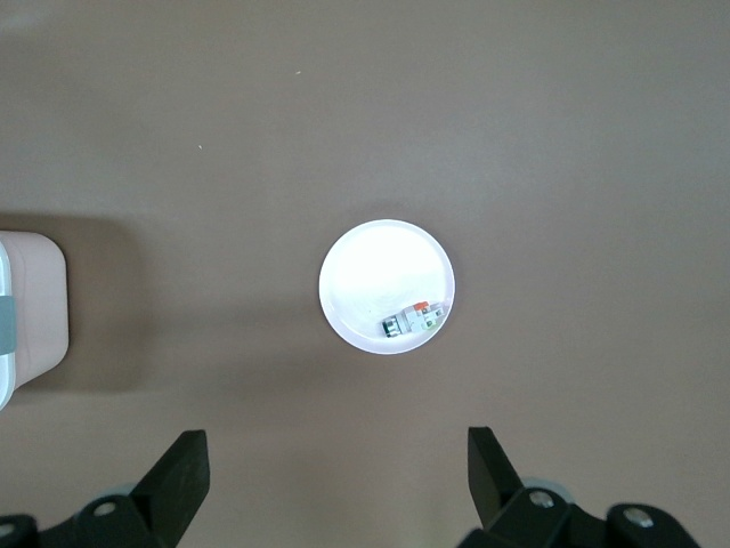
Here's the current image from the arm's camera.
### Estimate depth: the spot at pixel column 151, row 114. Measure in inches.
23.7 in

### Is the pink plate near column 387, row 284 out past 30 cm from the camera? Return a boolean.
true

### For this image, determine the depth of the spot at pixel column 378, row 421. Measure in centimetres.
64.2 cm

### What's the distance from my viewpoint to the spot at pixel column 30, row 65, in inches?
23.6 in

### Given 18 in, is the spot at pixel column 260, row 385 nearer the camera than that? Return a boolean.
false

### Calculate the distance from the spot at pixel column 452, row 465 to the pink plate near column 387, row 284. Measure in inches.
11.2 in

